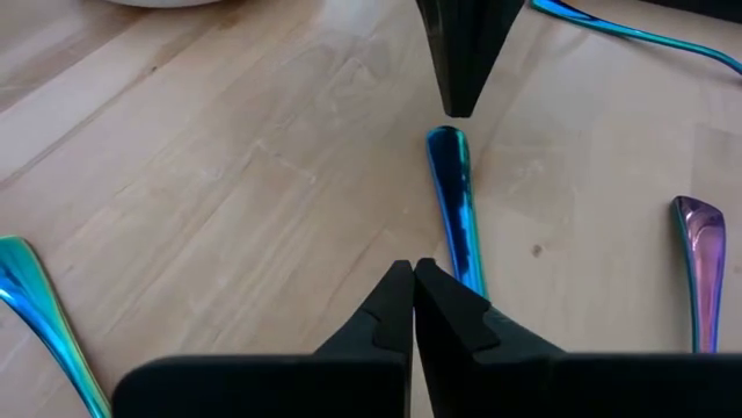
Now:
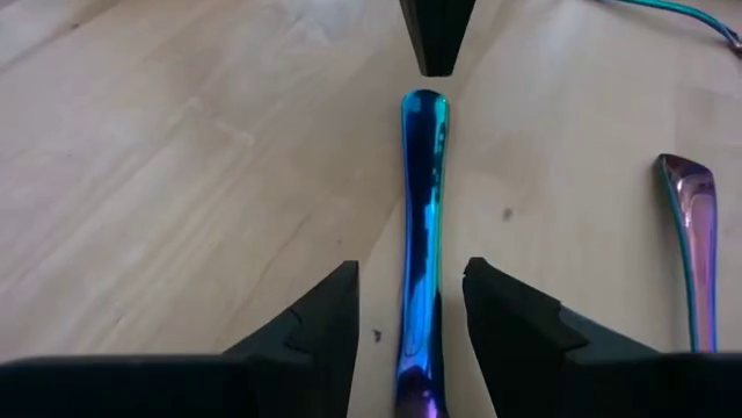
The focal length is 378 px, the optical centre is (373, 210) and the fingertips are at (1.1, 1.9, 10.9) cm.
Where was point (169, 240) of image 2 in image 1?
[251, 268]
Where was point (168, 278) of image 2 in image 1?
[253, 300]
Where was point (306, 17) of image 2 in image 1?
[353, 58]
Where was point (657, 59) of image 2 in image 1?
[678, 100]
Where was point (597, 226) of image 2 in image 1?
[617, 264]
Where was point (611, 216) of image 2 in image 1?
[629, 254]
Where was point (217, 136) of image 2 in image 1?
[282, 174]
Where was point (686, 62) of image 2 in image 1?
[706, 103]
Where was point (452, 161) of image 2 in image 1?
[486, 200]
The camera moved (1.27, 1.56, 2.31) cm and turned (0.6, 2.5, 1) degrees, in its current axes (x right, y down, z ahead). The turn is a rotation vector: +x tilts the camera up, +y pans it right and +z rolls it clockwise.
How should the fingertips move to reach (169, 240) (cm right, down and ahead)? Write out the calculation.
Match in image 1: (251, 268)
Lens distortion: small
Corrected for the turn = (251, 268) rotated by (-0.6, -2.5, -1) degrees = (233, 275)
Shift in x = 233 - 169 = 64 px
Pixels from centre = 233 - 373 = -140 px
Depth = (focal length * move right - pixels from centre * move ahead) / shift = (378 * 1.27 - (-140) * 2.31) / 64 = (480.06 - (-323.4)) / 64 = 803.46 / 64 = 12.6 cm
Right of the camera = (x - centre x) * depth / focal length = (169 - 373) * 12.6 / 378 = -6.8 cm
Down from the camera = (y - centre y) * depth / focal length = (240 - 210) * 12.6 / 378 = 1.0 cm
Offset = (right, down, depth) - fingertips = (-6.8, 1.0, 12.6) - (1.1, 1.9, 10.9) = (-7.9, -0.9, 1.7) cm
Is that point where the fingertips would close? no
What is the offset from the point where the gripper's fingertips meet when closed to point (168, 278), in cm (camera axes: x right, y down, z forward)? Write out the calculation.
Match in image 1: (253, 300)
Lens distortion: small
Corrected for the turn = (253, 300) rotated by (-0.6, -2.5, -1) degrees = (236, 308)
Shift in x = 236 - 168 = 68 px
Pixels from centre = 236 - 373 = -137 px
Depth = (focal length * move right - pixels from centre * move ahead) / shift = (378 * 1.27 - (-137) * 2.31) / 68 = (480.06 - (-316.47)) / 68 = 796.53 / 68 = 11.7 cm
Right of the camera = (x - centre x) * depth / focal length = (168 - 373) * 11.7 / 378 = -6.3 cm
Down from the camera = (y - centre y) * depth / focal length = (278 - 210) * 11.7 / 378 = 2.1 cm
Offset = (right, down, depth) - fingertips = (-6.3, 2.1, 11.7) - (1.1, 1.9, 10.9) = (-7.4, 0.2, 0.8) cm
Is that point where the fingertips would close? no
